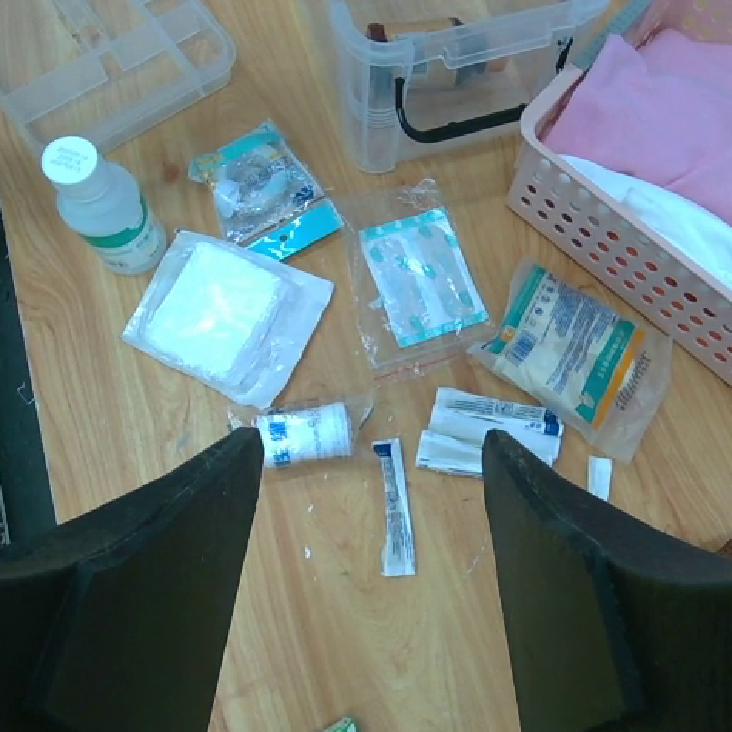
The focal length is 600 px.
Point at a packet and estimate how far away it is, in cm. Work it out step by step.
Pixel: (597, 366)
Opposite edges: (504, 319), (657, 406)
Span in pixels = sqrt((657 - 504)^2 + (406 - 319)^2) = 176 px
Actual span ≈ 11.5 cm
Distance = focal length * actual span / span in pixels = 600 * 11.5 / 176 = 39.2 cm
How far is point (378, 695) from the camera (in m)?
0.343
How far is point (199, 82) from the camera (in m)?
0.423
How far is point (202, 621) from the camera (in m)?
0.107
